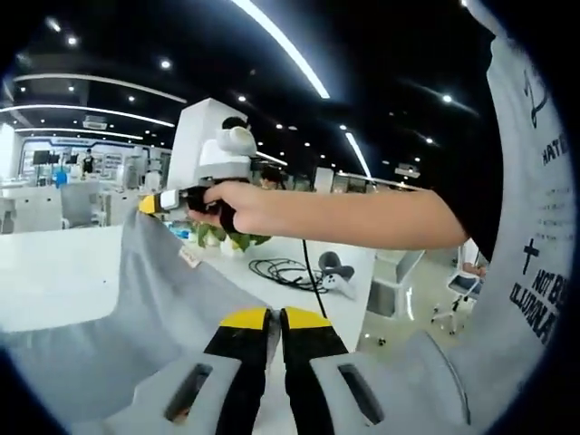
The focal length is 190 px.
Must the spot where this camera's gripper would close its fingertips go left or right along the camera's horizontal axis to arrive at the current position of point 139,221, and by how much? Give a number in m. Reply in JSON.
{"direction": "left", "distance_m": 0.213}

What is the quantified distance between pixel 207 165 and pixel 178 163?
12.104 ft

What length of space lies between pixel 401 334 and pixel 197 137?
407.5cm

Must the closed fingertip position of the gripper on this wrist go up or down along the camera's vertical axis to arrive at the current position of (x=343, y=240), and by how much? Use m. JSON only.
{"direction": "up", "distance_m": 0.030}

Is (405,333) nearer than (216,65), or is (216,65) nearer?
(405,333)

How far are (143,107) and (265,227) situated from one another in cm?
526.5

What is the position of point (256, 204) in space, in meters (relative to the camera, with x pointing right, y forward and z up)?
(-0.029, 0.204, 0.018)

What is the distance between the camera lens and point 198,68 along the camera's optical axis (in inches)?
84.43

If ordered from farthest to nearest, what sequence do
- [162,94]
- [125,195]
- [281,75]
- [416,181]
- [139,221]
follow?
[416,181]
[162,94]
[281,75]
[125,195]
[139,221]

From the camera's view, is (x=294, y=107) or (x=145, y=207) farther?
(x=294, y=107)

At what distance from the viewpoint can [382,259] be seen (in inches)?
55.99

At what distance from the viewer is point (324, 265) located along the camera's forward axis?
0.747 m

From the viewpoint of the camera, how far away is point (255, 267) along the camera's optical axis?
72.4 cm

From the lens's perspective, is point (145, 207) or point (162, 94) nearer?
point (145, 207)

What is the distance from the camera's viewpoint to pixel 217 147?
23.0 cm

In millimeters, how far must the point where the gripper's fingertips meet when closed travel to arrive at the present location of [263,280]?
535

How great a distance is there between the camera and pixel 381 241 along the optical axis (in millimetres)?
180

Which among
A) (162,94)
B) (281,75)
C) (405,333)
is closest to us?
(405,333)

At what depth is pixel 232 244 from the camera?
0.750m

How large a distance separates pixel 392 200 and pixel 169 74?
3860mm

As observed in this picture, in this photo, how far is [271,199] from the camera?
200 millimetres

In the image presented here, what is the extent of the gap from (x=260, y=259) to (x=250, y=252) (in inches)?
3.60

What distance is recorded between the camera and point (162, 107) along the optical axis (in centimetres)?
330.1

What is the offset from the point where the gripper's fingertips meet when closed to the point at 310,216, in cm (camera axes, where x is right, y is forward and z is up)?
(2.9, 6.5, 5.5)

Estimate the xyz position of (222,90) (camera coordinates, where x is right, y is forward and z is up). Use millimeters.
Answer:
(-1137, 2848, 2438)

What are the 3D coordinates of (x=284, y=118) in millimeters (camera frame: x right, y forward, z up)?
(14, 3778, 2241)

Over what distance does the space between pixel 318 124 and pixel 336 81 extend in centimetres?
156.2
